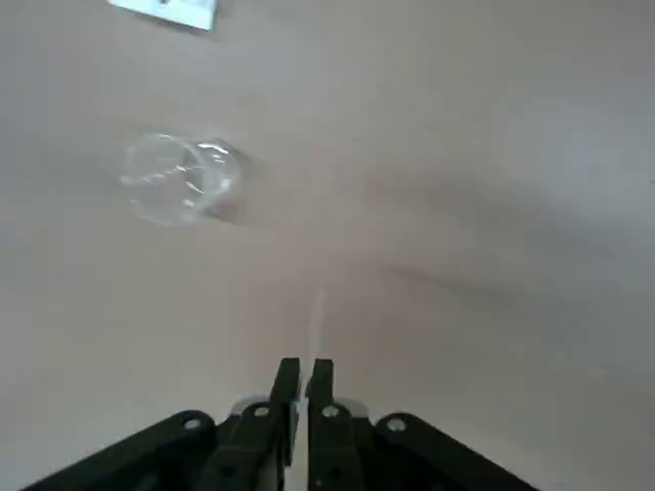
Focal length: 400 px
For point x=445, y=328 versus point x=219, y=439, closer to the camera is point x=219, y=439.
For point x=247, y=391 versus point x=515, y=170, closer to the camera is point x=515, y=170.
For point x=365, y=162 versus point x=487, y=400, closer to the camera is point x=365, y=162.
Point x=543, y=336 has a depth from the camera of 46 centimeters.
